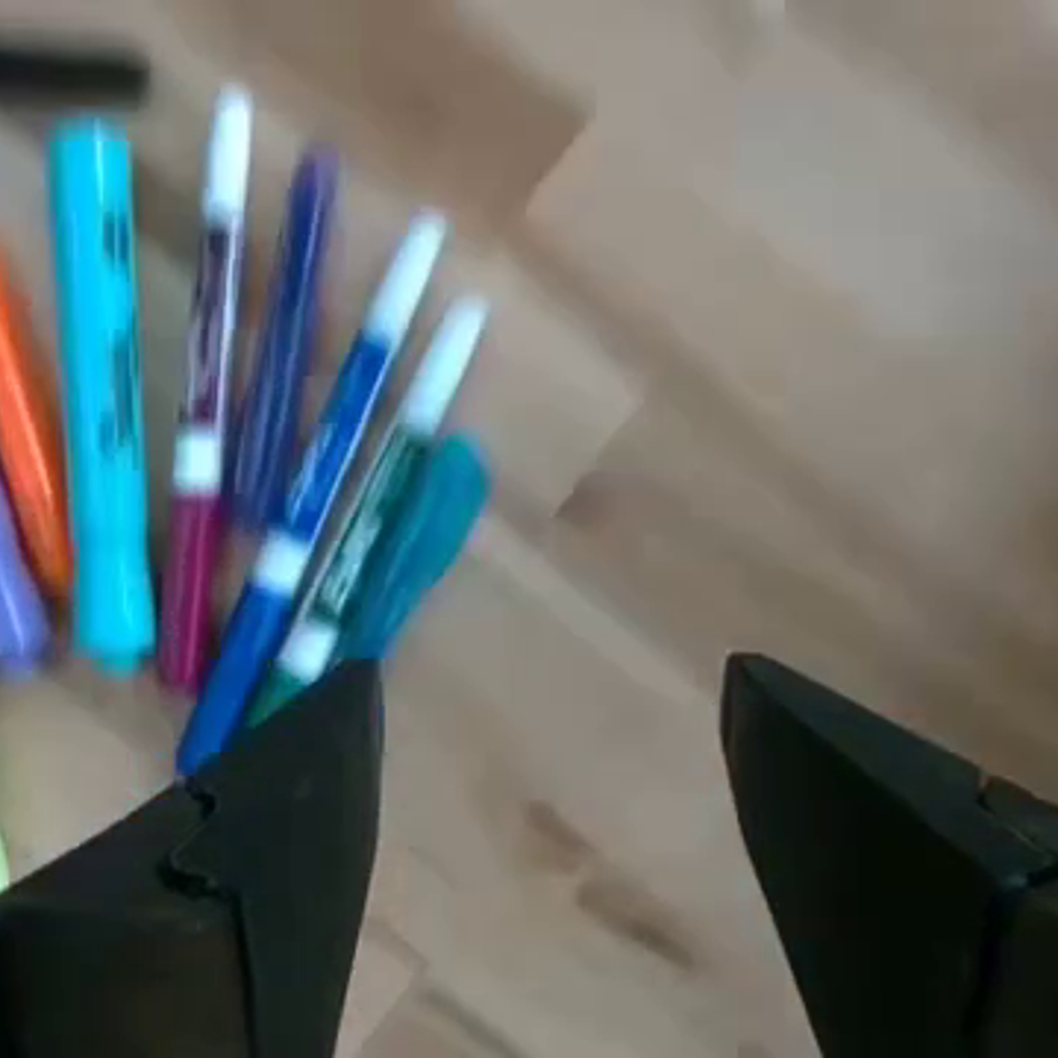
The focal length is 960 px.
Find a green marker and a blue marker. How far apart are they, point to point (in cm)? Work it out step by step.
Green marker: at (451, 348), depth ≈ 21.7 cm
Blue marker: at (92, 216), depth ≈ 21.1 cm
Difference across the image ≈ 8.5 cm
Depth difference = 21.7 − 21.1 = 0.6 cm
Total distance = √(difference across the image² + depth difference²) = √(8.5² + 0.6²) = 8.5 cm
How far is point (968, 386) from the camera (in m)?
0.212
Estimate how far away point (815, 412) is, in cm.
21.5
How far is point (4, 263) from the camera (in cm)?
22.9
